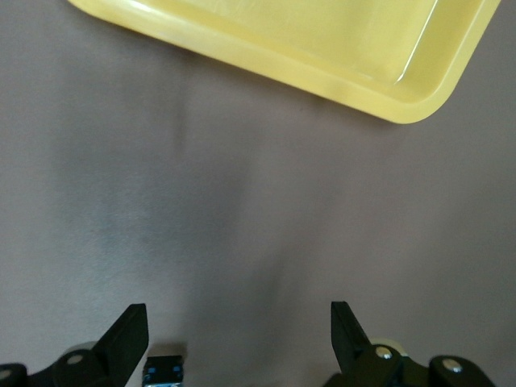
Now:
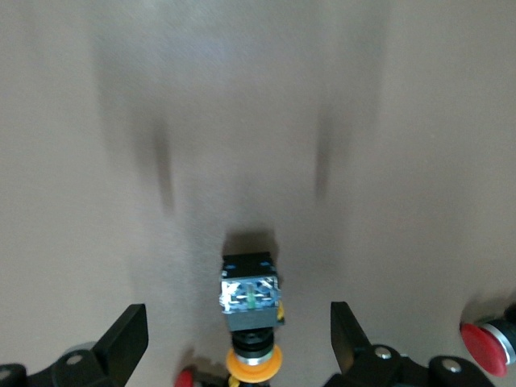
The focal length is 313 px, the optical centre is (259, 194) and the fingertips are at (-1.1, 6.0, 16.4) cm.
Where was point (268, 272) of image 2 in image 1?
[176, 379]
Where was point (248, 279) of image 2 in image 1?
[163, 384]
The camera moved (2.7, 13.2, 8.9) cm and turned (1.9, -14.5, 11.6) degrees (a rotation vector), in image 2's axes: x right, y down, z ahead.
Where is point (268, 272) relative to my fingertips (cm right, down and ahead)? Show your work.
Match in image 1: (176, 379)
Lens distortion: small
Corrected for the turn = (176, 379) rotated by (-1.9, 14.5, -11.6) degrees = (295, 395)
Disparity in y = 395 - 272 = 123 px
Pixels from centre = 395 - 194 = 201 px
Depth = (focal length × move down - pixels from centre × move ahead) / disparity = (313 × 13.2 - 201 × 8.9) / 123 = (4131.6 - 1788.9) / 123 = 2342.7 / 123 = 19.0 cm
Right of the camera = (x - centre x) × depth / focal length = (268 - 259) × 19.0 / 313 = 0.5 cm
Down from the camera = (y - centre y) × depth / focal length = (272 - 194) × 19.0 / 313 = 4.7 cm
From the fingertips = (right, down, depth) - fingertips = (0.5, 4.7, 19.0) - (-1.1, 6.0, 16.4) = (1.6, -1.3, 2.6) cm
Would the fingertips close on that exact spot? no
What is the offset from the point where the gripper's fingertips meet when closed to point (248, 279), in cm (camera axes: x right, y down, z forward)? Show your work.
Match in image 1: (163, 384)
Lens distortion: small
Corrected for the turn = (163, 384) rotated by (-1.9, 14.5, -11.6) degrees = (284, 400)
Disparity in y = 400 - 279 = 121 px
Pixels from centre = 400 - 194 = 206 px
Depth = (focal length × move down - pixels from centre × move ahead) / disparity = (313 × 13.2 - 206 × 8.9) / 121 = (4131.6 - 1833.4) / 121 = 2298.2 / 121 = 19.0 cm
Right of the camera = (x - centre x) × depth / focal length = (248 - 259) × 19.0 / 313 = -0.7 cm
Down from the camera = (y - centre y) × depth / focal length = (279 - 194) × 19.0 / 313 = 5.2 cm
From the fingertips = (right, down, depth) - fingertips = (-0.7, 5.2, 19.0) - (-1.1, 6.0, 16.4) = (0.4, -0.8, 2.6) cm
Would the fingertips close on that exact spot? no
